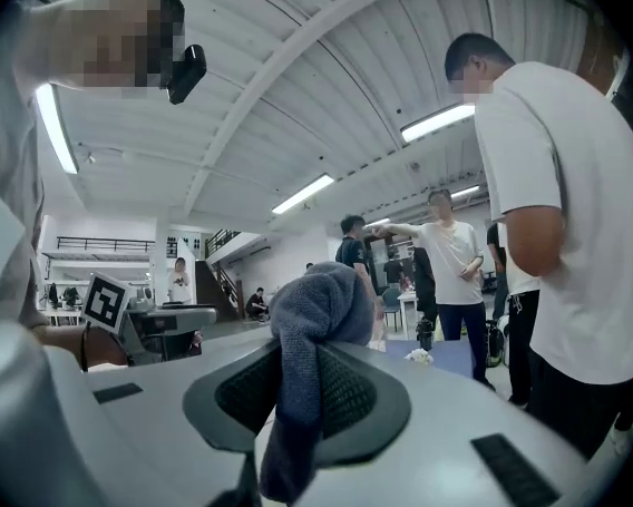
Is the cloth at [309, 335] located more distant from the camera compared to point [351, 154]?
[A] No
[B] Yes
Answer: [A] No
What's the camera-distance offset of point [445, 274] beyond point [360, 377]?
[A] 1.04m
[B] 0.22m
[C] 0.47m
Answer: [A] 1.04m
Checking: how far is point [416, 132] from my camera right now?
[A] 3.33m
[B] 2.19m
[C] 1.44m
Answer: [C] 1.44m
